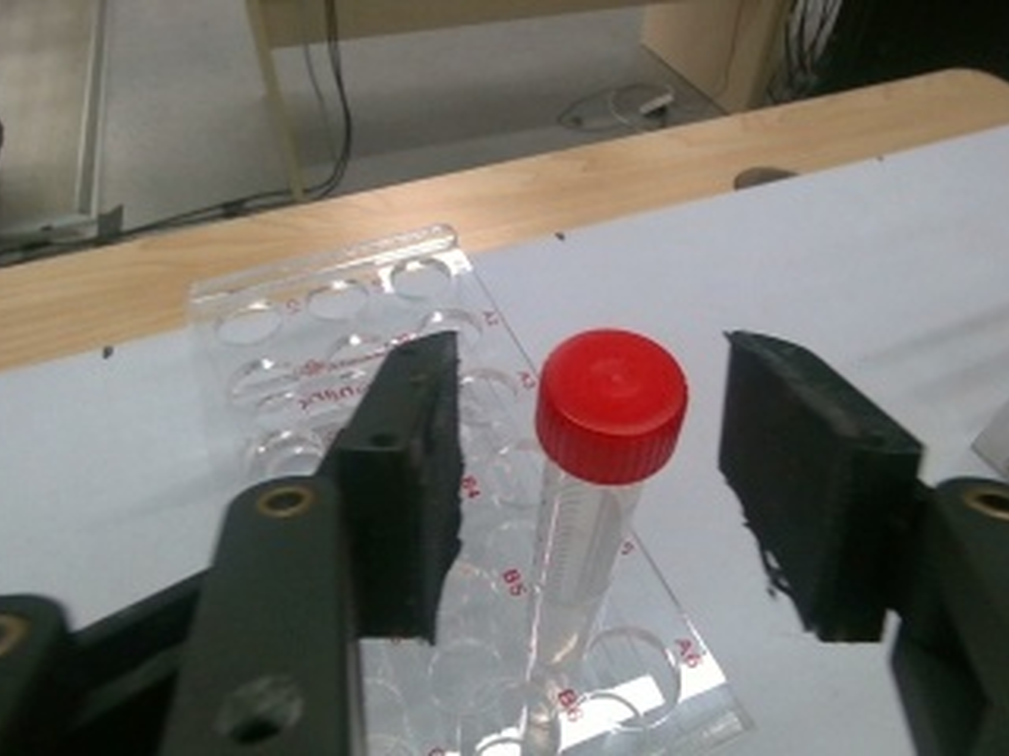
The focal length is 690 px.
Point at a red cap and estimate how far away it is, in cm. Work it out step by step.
Location: (610, 407)
Edges: (611, 329), (611, 483)
Apparent span = 483 − 329 = 154 px
True span ≈ 2.2 cm
Depth = focal length × true span / apparent span = 690 × 2.2 / 154 = 9.9 cm
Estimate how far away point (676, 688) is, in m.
0.12
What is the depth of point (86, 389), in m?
0.26
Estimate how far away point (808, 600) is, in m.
0.08
